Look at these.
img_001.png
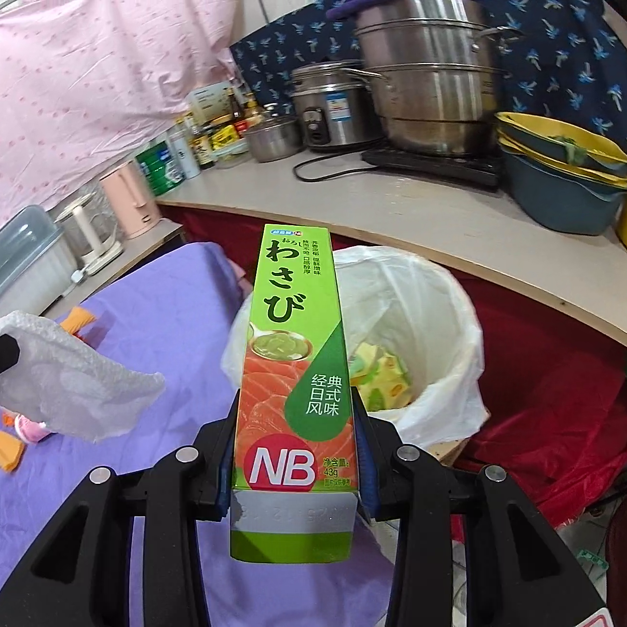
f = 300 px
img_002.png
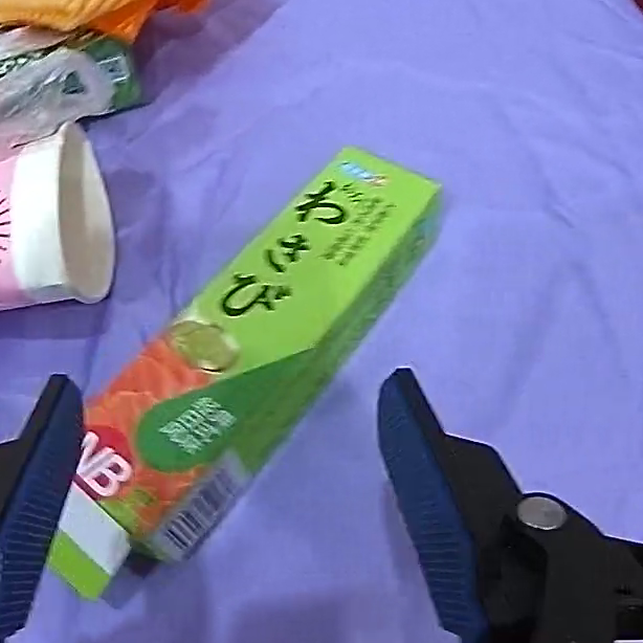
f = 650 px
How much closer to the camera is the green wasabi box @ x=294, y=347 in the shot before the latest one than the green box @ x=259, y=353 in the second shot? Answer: 6.9 centimetres
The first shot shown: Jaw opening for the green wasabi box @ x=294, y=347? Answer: 3.7 centimetres
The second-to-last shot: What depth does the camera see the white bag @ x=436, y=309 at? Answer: 32.7 centimetres
